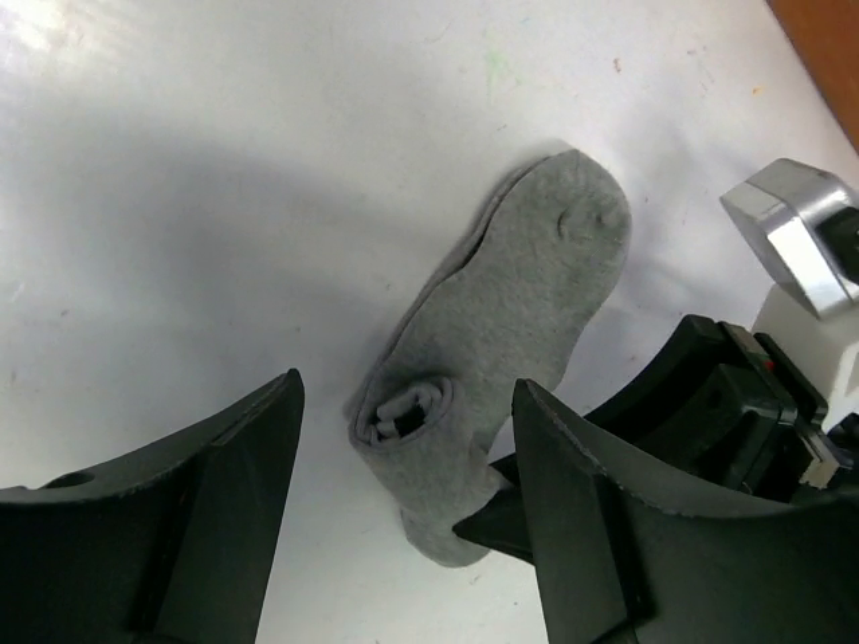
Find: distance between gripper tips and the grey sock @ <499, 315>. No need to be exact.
approx. 84mm
